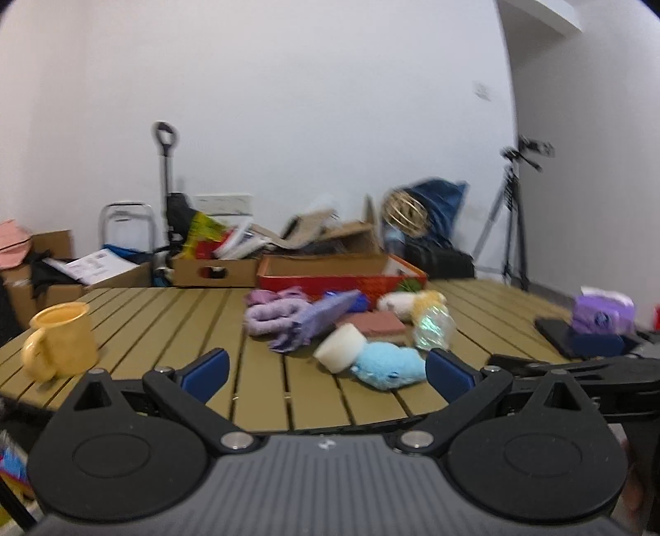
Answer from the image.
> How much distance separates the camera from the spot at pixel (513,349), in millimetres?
Looks like 412 millimetres.
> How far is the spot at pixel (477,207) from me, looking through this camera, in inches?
Approximately 56.4 inches.
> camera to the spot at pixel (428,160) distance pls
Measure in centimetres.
Somewhere near 134.5 centimetres.
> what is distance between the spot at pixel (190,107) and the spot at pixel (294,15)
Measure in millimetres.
Close to 684 millimetres.
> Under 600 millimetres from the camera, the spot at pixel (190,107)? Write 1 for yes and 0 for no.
0
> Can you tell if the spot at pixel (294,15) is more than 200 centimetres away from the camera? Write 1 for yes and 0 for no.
0
